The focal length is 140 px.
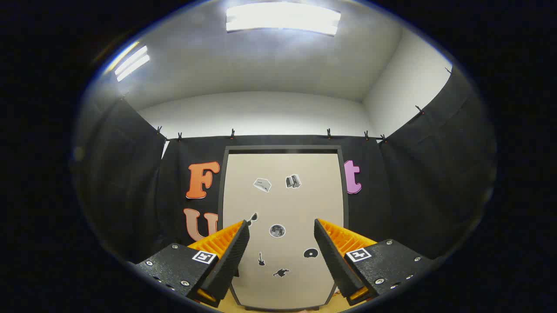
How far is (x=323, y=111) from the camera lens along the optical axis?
1481 mm

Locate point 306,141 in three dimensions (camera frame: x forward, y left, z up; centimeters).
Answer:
(112.5, -19.3, 19.5)

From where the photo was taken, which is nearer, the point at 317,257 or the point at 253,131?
the point at 317,257

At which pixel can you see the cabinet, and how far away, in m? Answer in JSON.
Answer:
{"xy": [283, 150], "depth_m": 0.428}

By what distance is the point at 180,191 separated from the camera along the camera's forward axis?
0.859 meters

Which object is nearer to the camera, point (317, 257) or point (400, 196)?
point (317, 257)

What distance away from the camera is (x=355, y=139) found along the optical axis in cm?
112.8

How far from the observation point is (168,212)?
77.9 centimetres

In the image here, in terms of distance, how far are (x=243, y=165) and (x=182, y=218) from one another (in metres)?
0.868

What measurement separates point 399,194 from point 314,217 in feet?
2.638

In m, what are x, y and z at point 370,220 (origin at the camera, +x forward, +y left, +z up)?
(0.847, -0.674, -0.508)

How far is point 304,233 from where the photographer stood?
1.068ft

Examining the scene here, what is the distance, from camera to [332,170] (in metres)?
0.398

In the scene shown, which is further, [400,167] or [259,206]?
[400,167]

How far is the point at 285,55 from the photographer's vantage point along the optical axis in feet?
3.337

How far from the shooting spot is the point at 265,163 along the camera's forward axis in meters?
0.410

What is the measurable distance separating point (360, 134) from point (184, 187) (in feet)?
5.797

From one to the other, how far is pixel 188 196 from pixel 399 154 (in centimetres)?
153.8

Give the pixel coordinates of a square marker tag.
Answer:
[204, 257]
